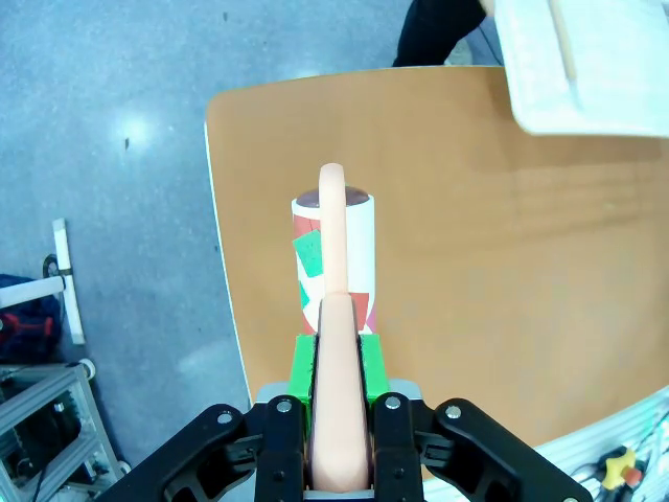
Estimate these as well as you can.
- Depth reading at the lint roller at (335,267)?
- 150 mm
- For this image, determine the depth of the surface at (250,384).
- 478 mm
- Tell which is farther away: the surface at (338,211) or the surface at (183,168).
- the surface at (183,168)
